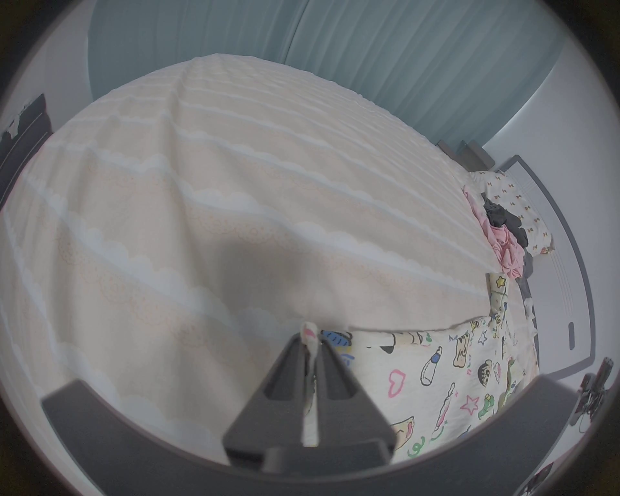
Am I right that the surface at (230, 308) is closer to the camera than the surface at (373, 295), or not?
Yes.
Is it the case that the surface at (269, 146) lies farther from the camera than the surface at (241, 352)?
Yes.
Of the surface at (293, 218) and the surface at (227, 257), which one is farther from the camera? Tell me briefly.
The surface at (293, 218).
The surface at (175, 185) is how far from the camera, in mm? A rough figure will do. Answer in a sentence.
Its depth is about 109 mm.
